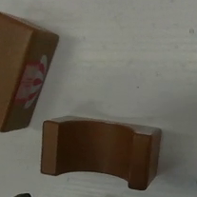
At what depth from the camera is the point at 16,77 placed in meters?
0.21

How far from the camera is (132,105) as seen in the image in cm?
21.4

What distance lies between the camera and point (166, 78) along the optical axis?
0.21 m

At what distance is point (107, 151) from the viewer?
206 millimetres

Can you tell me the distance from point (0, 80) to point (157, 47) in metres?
0.09

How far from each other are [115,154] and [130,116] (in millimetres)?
25

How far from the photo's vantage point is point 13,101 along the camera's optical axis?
211 mm

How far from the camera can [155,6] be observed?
0.679ft

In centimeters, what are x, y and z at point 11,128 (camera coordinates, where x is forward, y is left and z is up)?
(21.9, 4.8, -1.7)

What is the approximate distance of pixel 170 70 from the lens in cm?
20.5

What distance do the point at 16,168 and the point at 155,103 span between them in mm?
99

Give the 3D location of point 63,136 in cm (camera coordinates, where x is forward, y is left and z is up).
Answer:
(20.3, 1.8, -2.0)

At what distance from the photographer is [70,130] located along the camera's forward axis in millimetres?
205

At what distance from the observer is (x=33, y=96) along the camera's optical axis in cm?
22.8

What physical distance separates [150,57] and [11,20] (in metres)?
0.07

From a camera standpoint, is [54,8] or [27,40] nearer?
[27,40]

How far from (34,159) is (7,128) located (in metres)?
0.03

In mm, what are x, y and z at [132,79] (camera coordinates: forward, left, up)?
(213, -20, 10)

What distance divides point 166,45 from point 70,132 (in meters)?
0.07
